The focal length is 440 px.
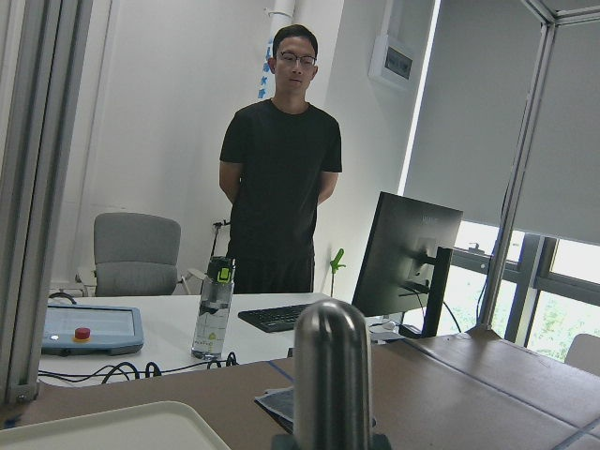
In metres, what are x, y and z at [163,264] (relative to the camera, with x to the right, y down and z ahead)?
(-0.726, 0.198, 2.314)

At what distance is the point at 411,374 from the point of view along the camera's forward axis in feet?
2.82

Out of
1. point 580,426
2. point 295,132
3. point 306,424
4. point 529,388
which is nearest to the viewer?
point 306,424

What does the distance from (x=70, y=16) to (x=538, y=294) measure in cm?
272.7

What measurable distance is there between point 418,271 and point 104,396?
0.90m

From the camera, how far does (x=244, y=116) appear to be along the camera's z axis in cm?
165.8

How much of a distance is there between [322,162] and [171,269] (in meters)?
1.08

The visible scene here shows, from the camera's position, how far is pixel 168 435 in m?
0.52

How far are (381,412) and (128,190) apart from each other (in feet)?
7.06

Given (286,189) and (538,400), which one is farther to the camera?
(286,189)

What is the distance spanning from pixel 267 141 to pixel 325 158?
0.27 m

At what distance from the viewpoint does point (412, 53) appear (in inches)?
109.25

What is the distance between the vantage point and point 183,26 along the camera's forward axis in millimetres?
2480

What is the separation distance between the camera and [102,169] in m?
2.36

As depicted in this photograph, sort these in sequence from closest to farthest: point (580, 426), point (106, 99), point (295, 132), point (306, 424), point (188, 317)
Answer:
point (306, 424) → point (580, 426) → point (188, 317) → point (295, 132) → point (106, 99)

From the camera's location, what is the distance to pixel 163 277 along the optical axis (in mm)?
2297

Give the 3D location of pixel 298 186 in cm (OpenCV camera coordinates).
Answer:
(-0.7, -16.3, 171.1)

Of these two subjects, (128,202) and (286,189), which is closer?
(286,189)

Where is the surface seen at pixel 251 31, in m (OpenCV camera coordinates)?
(-0.307, -1.235, 2.745)

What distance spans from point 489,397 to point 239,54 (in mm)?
2478

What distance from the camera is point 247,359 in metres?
1.03

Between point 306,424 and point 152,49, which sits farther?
point 152,49

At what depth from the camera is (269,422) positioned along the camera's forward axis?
58.9cm
